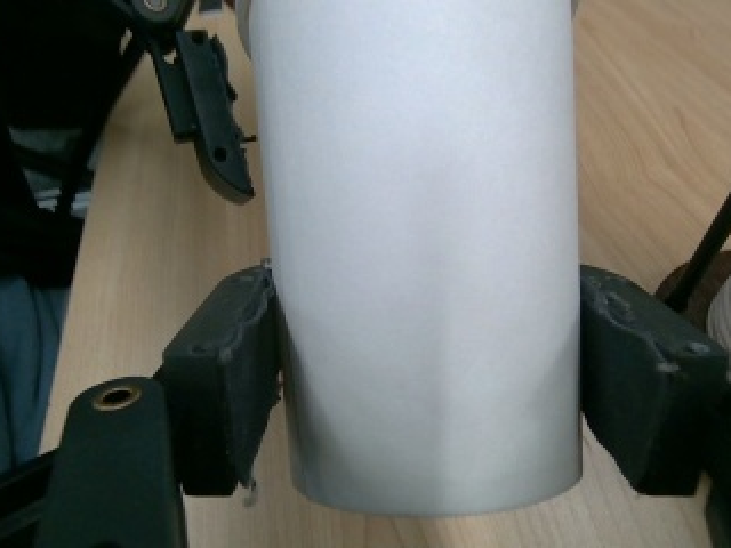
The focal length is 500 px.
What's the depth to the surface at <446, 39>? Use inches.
2.7in

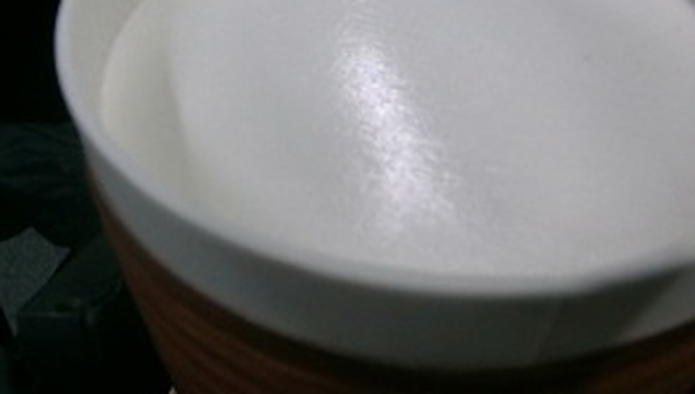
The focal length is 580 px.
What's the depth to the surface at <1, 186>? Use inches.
16.4in

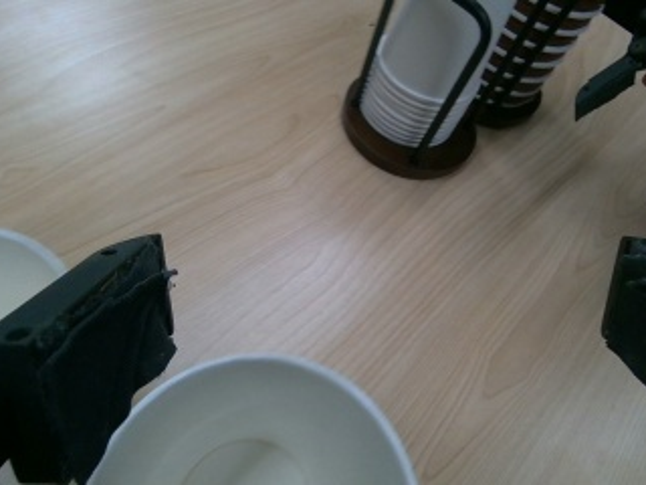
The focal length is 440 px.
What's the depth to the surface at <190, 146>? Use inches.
11.7in

